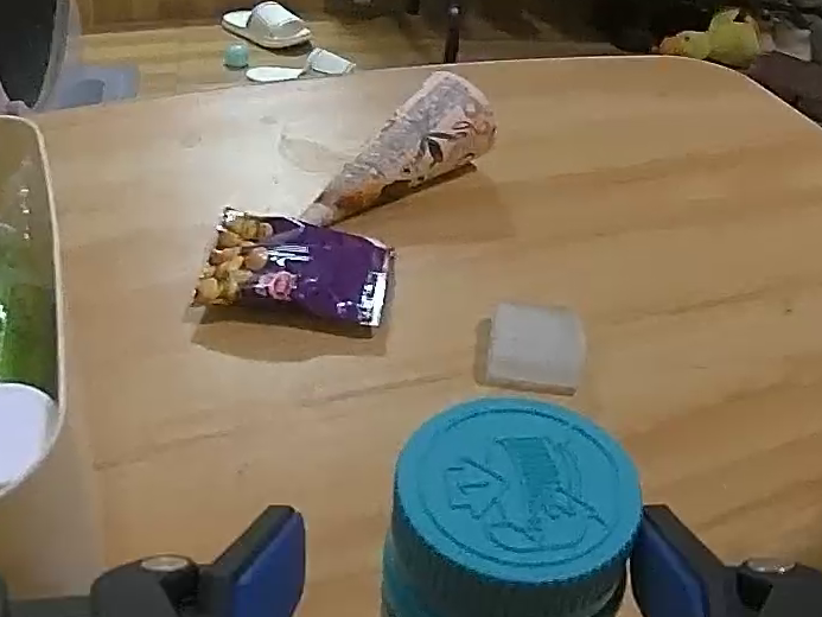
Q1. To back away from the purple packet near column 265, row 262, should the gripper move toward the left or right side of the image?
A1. right

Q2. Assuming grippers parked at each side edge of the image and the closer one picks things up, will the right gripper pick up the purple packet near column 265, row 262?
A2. no

